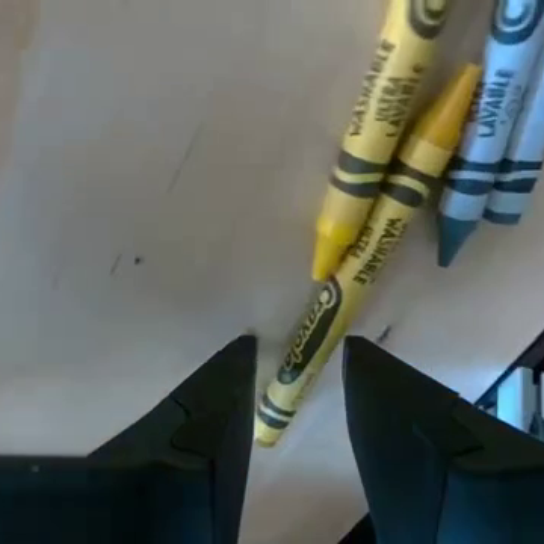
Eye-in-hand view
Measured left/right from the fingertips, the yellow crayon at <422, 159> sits 20 millimetres to the right.
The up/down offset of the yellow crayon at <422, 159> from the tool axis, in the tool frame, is 45 millimetres up.
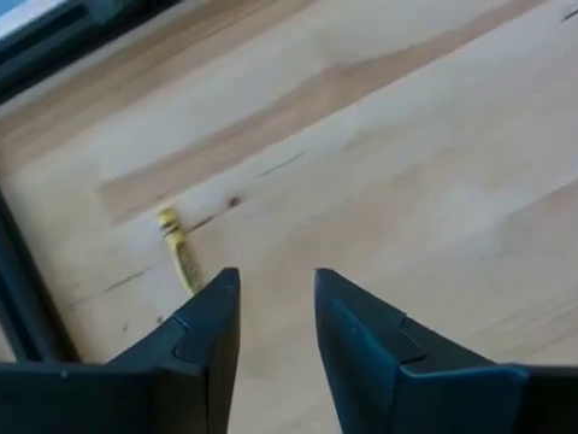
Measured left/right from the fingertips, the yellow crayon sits 41 millimetres to the left.
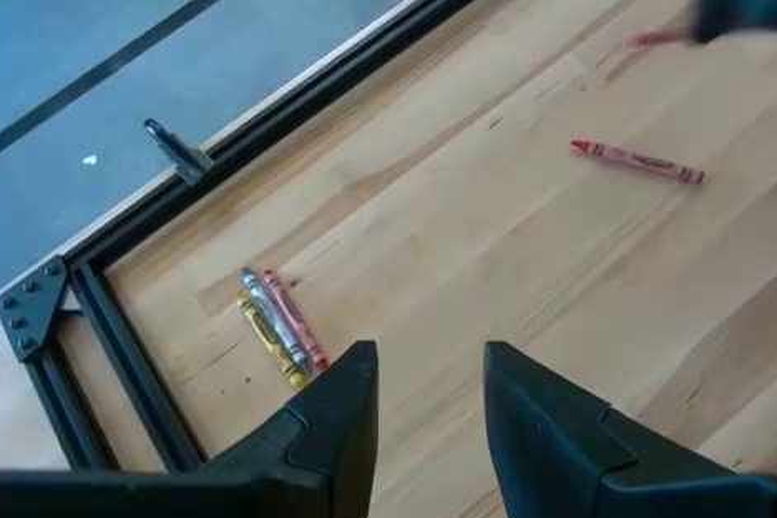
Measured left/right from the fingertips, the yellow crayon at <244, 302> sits 115 millimetres to the left.
